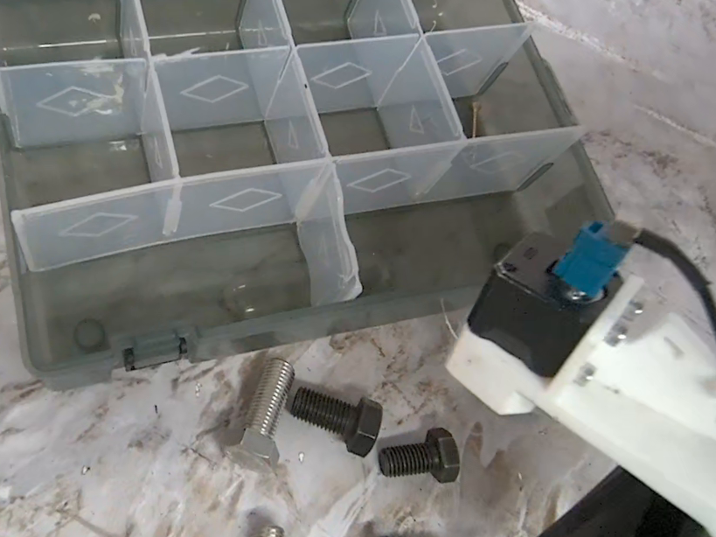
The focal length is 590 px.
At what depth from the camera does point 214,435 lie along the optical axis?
0.27 metres

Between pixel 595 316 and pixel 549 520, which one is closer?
pixel 595 316

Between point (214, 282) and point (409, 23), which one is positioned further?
point (409, 23)

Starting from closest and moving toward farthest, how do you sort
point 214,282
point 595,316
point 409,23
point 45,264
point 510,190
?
point 595,316 → point 45,264 → point 214,282 → point 409,23 → point 510,190

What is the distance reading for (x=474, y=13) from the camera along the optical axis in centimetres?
41.1

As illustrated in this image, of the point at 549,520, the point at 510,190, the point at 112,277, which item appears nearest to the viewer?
the point at 112,277

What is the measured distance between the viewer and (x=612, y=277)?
202 mm

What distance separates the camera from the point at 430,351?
337 mm

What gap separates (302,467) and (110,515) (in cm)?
9.3

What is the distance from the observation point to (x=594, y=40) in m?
0.48

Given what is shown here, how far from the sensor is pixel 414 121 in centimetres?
35.1

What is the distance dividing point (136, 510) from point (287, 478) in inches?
2.87

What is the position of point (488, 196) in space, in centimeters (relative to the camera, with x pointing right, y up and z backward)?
(7.1, 3.8, -39.0)

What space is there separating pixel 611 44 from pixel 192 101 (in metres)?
0.32

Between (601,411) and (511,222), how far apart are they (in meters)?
0.20

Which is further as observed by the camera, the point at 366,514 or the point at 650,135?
the point at 650,135

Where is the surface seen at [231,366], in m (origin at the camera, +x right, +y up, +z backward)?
(-0.064, -0.046, -0.290)

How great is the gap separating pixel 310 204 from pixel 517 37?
0.16 metres

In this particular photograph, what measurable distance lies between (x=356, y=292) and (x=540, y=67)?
7.21 inches

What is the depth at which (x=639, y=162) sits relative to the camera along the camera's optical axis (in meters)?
0.45

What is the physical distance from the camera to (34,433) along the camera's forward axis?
23.9 centimetres

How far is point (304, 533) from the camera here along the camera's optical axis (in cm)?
27.2

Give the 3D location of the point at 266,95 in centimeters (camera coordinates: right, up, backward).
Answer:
(-5.2, 8.7, -32.9)
